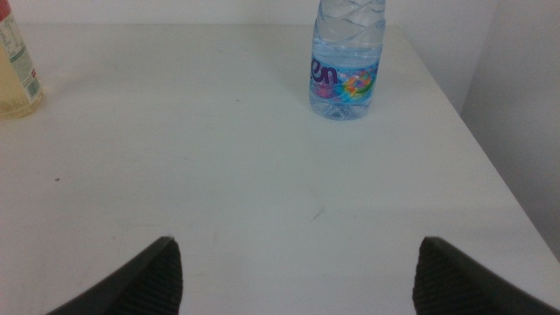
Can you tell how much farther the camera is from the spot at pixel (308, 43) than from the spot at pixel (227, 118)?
~14.8 centimeters.
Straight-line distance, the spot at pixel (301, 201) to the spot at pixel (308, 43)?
~30.5 centimeters.
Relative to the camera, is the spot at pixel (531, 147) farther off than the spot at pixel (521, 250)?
Yes.
